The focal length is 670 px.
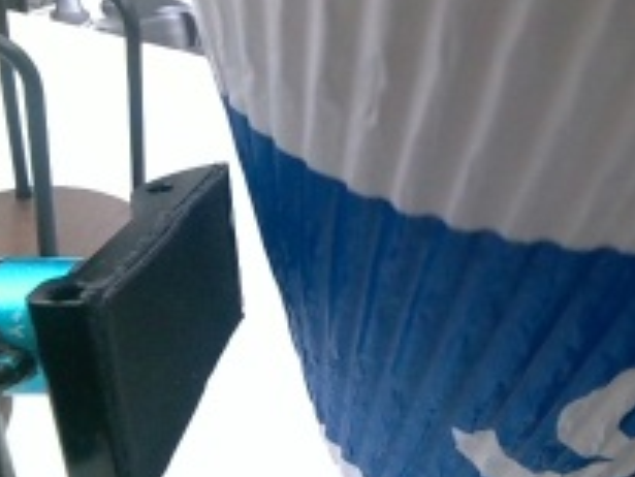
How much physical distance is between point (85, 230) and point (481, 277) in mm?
324

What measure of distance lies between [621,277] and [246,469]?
23.4cm

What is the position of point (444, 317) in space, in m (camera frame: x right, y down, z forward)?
(0.011, 0.007, 0.056)

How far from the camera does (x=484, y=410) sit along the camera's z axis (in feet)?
0.204

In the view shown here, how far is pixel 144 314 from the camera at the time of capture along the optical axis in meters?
0.077

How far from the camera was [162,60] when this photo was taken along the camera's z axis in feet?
1.927

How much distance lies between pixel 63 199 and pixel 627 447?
1.140 feet

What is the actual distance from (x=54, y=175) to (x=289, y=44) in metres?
0.398

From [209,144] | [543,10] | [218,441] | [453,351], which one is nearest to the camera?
[543,10]

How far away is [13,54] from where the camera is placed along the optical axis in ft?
0.765

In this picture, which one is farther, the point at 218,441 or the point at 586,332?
the point at 218,441

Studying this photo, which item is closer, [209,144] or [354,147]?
[354,147]

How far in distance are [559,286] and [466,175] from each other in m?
0.012

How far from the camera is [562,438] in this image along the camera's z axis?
0.206 feet

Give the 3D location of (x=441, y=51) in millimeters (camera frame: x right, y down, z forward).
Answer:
(8, -12, 41)

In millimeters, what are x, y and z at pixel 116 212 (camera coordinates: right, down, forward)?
(-101, -14, 365)

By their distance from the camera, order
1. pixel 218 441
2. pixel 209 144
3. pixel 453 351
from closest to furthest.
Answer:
pixel 453 351, pixel 218 441, pixel 209 144

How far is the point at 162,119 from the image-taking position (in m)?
0.488

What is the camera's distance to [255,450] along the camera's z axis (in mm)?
269

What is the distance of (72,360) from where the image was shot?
74 millimetres

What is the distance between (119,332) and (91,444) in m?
0.013

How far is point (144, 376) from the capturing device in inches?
3.08

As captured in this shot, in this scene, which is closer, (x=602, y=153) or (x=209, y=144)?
(x=602, y=153)
